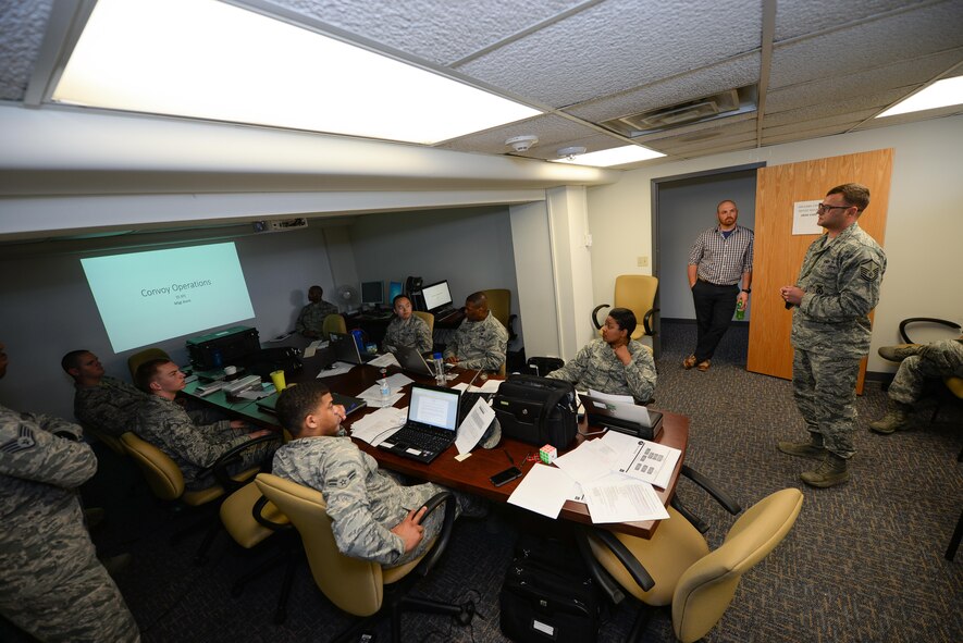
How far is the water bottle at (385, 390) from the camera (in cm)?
260.2
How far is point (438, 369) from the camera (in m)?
2.70
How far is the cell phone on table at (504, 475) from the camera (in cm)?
168.4
